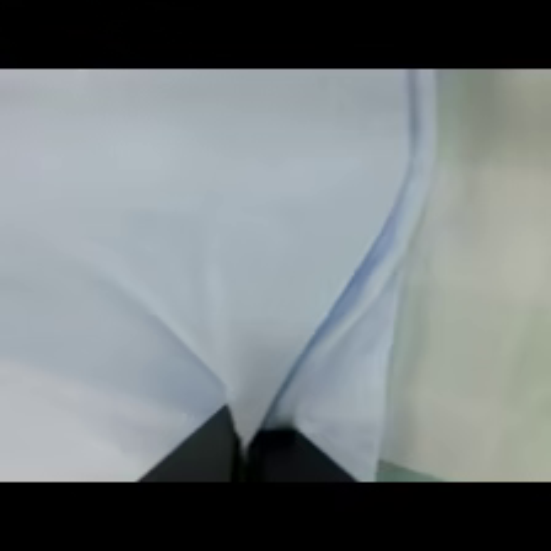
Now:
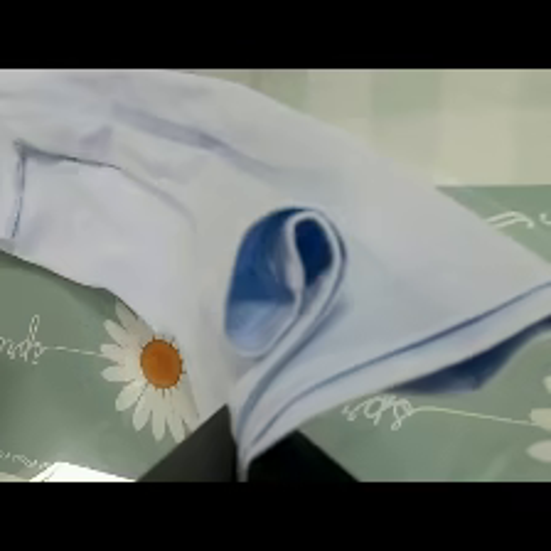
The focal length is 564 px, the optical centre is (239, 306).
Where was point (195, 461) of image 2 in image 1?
on the gripper
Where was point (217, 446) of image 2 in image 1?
on the gripper
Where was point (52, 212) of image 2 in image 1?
out of view
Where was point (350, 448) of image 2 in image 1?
out of view
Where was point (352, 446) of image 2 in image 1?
out of view
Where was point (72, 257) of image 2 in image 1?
out of view
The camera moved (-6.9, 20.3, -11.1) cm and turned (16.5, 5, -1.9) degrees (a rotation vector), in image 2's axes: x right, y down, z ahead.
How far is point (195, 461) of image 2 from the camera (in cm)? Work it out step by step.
In image 1: it moves with the camera, so can't triangulate
Depth by eye ≈ 14.2 cm
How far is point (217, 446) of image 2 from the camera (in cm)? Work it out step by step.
In image 1: it moves with the camera, so can't triangulate
Depth by eye ≈ 15.2 cm
